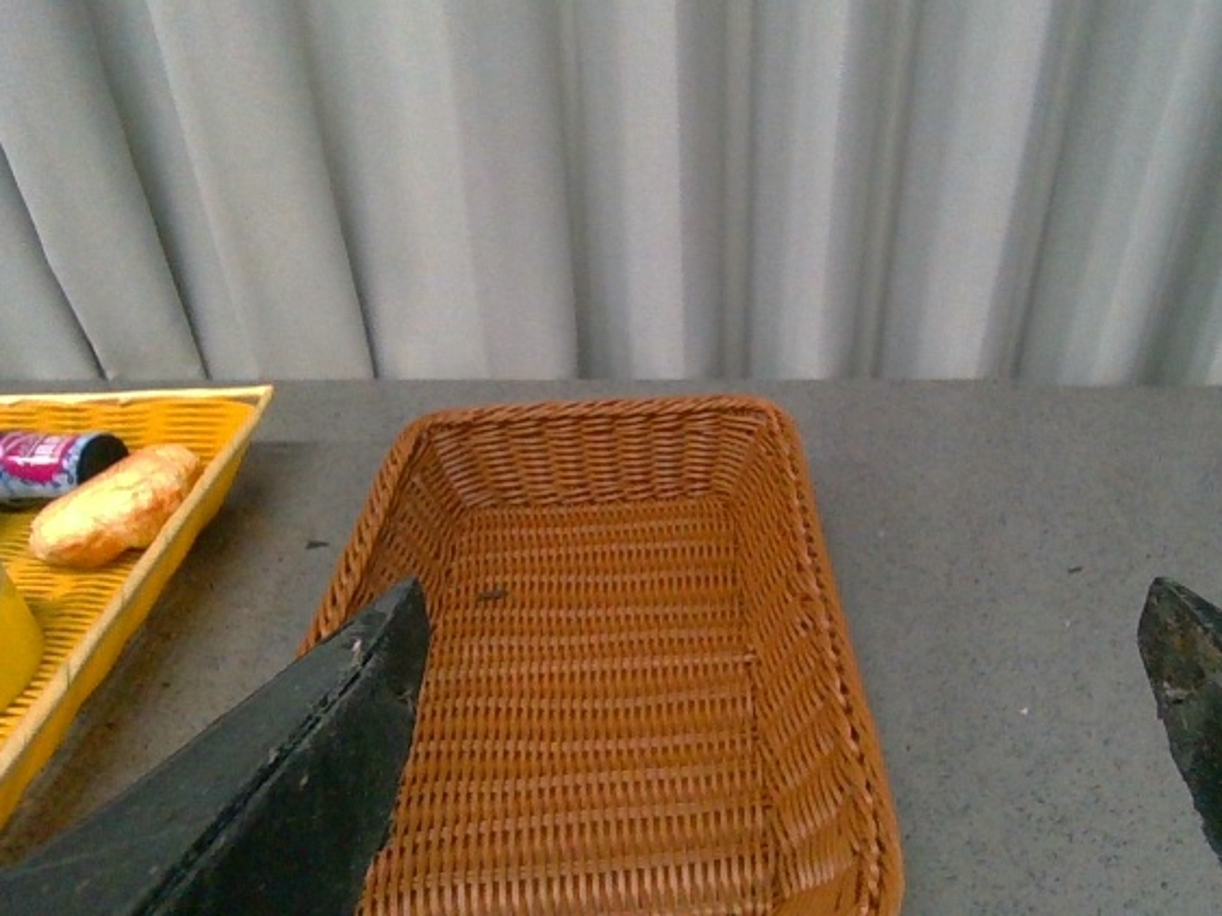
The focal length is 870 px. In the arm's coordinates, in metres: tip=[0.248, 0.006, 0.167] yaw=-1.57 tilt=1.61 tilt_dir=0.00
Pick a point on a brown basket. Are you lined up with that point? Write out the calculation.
Brown basket: pixel (647, 741)
Spot straight below the gripper: below the picture
Error right in the picture ~ -0.038 m
Error up in the picture ~ 0.204 m
Picture right, in the arm's axes = (cos(yaw), sin(yaw)) = (cos(-1.57), sin(-1.57)) = (0.001, -1.000)
Picture up, in the arm's axes = (-sin(yaw), cos(yaw)) = (1.000, 0.001)
Move = error right * picture right + error up * picture up = -0.038 * (0.001, -1.000) + 0.204 * (1.000, 0.001) = (0.204, 0.038) m
New position = tip + move = (0.248, 0.006) + (0.204, 0.038) = (0.452, 0.044) m
Distance to move = sqrt(0.204**2 + 0.038**2) = 0.208 m
Lined up (within 0.02 m)? 0.208 >= 0.02, so no
